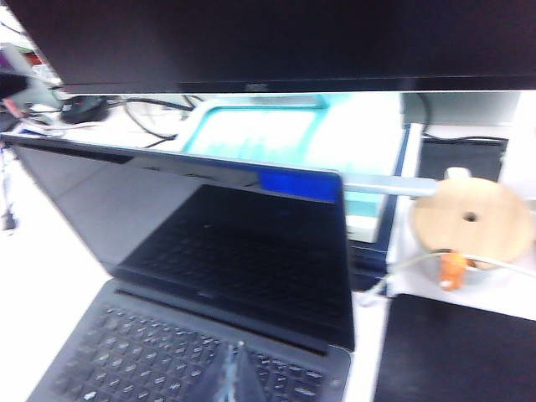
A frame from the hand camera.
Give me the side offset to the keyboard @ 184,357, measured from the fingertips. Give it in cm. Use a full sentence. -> The left-right offset of the keyboard @ 184,357 with respect to the end effector is 8.7 cm left.
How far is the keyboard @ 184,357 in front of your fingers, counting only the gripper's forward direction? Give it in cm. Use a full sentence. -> Looking down the gripper's axis, the fingertips are behind the keyboard @ 184,357 by 18.9 cm.
